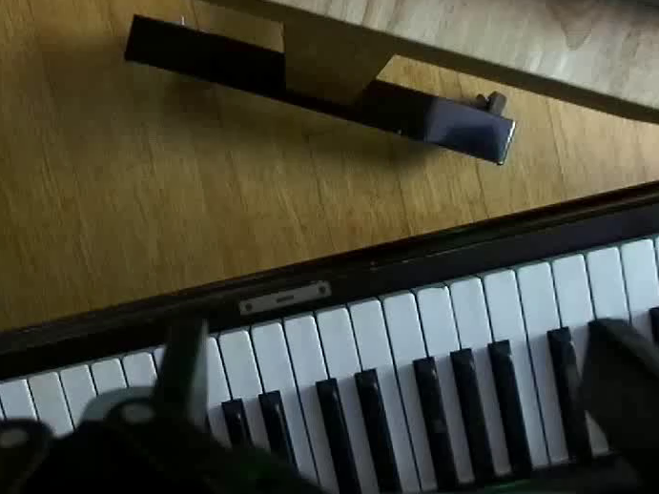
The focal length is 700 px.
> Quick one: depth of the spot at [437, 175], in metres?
1.223 metres
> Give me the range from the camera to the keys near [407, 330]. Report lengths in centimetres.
49.5 centimetres
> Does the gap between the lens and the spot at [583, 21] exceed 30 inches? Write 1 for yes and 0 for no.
0
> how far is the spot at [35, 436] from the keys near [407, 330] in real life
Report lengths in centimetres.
40.3 centimetres
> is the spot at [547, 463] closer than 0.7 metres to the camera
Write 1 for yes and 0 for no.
1
